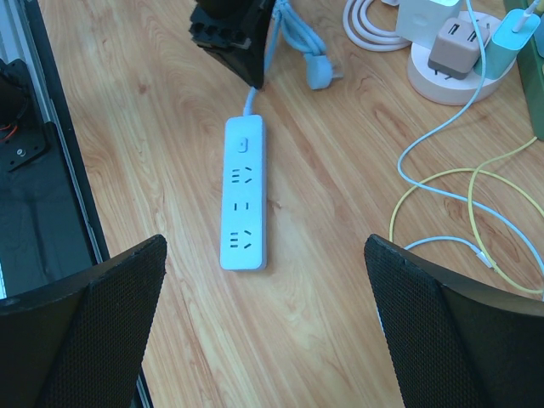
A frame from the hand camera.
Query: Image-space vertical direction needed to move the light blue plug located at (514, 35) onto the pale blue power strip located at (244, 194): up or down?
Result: down
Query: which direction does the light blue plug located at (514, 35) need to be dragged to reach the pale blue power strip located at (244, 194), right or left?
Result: left
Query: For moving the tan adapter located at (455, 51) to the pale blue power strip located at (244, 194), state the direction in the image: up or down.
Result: down
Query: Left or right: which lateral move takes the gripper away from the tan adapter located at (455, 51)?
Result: left
